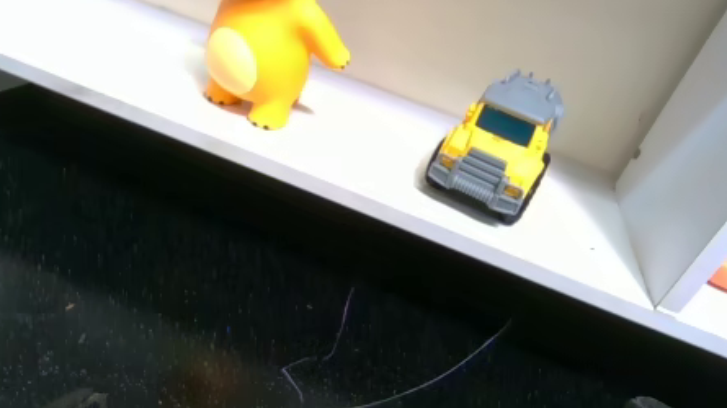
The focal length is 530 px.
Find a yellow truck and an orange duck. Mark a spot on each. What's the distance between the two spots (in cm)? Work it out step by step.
Yellow truck: at (497, 142), depth ≈ 29.4 cm
Orange duck: at (263, 48), depth ≈ 30.6 cm
Difference in the image plane ≈ 14.4 cm
Depth difference = 30.6 - 29.4 = 1.2 cm
Total distance = sqrt(difference in the image plane^2 + depth difference^2) = sqrt(14.4^2 + 1.2^2) = 14.4 cm
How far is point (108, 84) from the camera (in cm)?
33.6
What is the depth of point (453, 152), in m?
0.30
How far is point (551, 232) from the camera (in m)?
0.33
